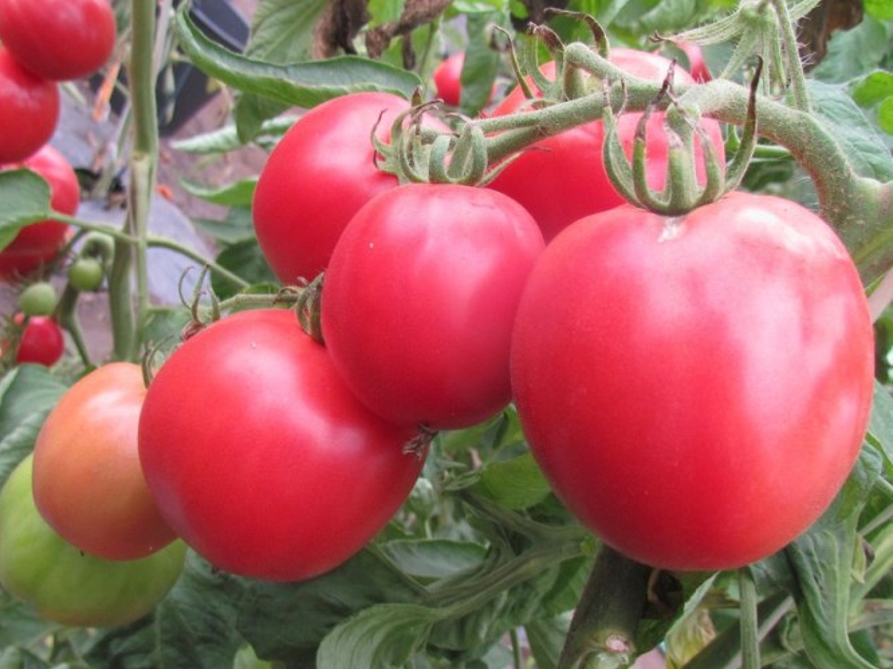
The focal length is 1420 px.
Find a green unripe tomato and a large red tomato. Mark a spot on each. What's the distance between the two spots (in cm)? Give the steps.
Green unripe tomato: pixel (71, 567), depth ≈ 46.6 cm
Large red tomato: pixel (695, 377), depth ≈ 30.2 cm
Offset in the image plane ≈ 17.9 cm
Depth offset = 46.6 − 30.2 = 16.4 cm
Total distance = √(offset in the image plane² + depth offset²) = √(17.9² + 16.4²) = 24.3 cm
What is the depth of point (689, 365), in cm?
30.2
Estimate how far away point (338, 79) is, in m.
0.429
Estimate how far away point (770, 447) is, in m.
0.303
